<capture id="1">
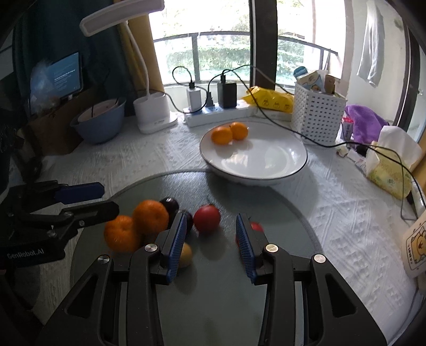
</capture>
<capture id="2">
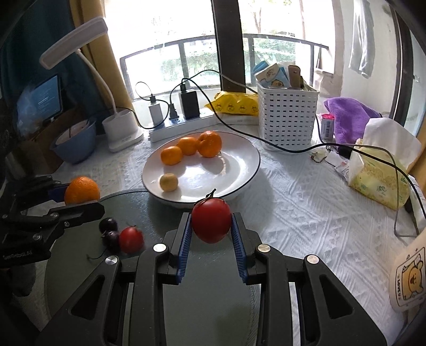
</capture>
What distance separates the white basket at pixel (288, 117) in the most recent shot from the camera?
23.5 centimeters
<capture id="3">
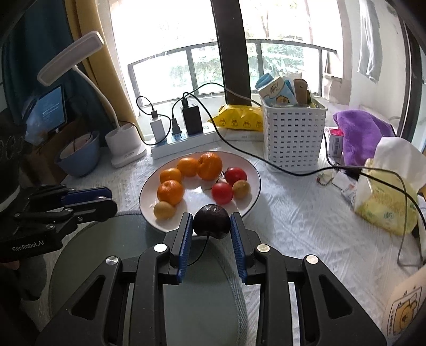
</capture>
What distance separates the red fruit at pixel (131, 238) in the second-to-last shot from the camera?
15.2 centimeters
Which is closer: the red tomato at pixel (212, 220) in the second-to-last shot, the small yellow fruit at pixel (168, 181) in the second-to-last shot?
the red tomato
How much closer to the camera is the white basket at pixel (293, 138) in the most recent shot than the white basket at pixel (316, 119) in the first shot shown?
3.6 centimeters
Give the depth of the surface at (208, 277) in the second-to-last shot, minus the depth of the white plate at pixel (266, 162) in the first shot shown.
-11.5 centimeters
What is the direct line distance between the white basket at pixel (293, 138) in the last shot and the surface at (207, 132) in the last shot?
20.7 centimeters
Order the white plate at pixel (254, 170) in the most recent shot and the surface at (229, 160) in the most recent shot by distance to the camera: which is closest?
the white plate at pixel (254, 170) in the most recent shot
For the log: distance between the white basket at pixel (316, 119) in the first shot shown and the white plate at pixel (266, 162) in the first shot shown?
14.5 centimeters
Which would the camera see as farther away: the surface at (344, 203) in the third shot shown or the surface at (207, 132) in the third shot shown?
the surface at (207, 132) in the third shot shown
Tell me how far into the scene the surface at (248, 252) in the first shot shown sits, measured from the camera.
8.0 centimeters
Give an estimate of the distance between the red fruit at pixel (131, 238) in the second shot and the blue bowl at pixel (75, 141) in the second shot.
32.0 centimeters
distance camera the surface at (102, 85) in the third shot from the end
40.0 centimeters
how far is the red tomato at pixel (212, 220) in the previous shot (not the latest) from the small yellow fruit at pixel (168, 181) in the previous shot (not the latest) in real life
12.1 centimeters
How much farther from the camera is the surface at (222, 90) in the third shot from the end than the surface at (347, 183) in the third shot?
15.9 centimeters
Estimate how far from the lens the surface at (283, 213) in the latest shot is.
20.2 centimeters
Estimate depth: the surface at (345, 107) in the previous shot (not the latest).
25.0 centimeters
